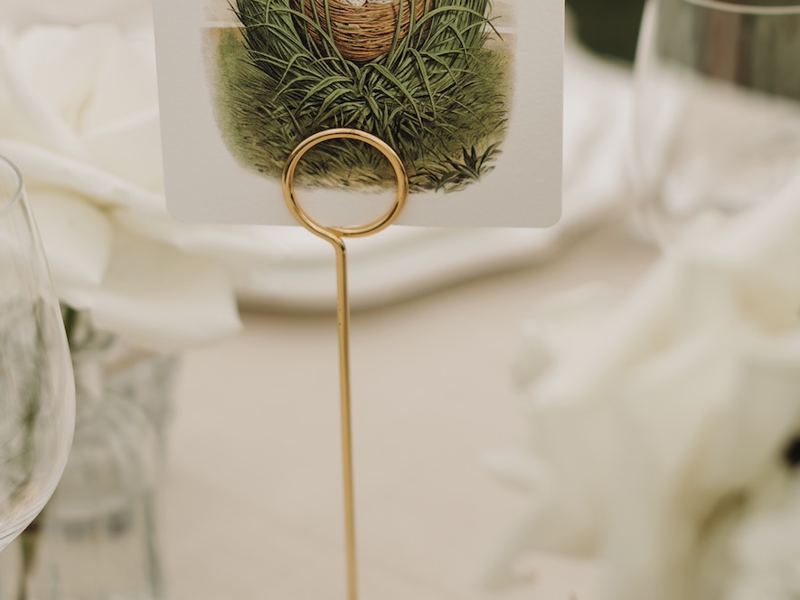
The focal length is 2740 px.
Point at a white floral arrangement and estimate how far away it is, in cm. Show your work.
Position in the image: (97, 177)
Endpoints: (5, 31), (201, 344)
Apparent size = √((201 - 5)² + (344 - 31)²) = 369 px
Actual size ≈ 11.4 cm
Distance from the camera = focal length · actual size / apparent size = 2740 · 11.4 / 369 = 84.7 cm
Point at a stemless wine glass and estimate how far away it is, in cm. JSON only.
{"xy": [748, 65], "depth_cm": 97.9}
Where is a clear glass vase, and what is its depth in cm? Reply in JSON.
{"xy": [97, 519], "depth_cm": 89.4}
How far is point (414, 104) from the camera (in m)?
0.785
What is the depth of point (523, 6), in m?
0.774
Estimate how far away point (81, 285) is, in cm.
82.2
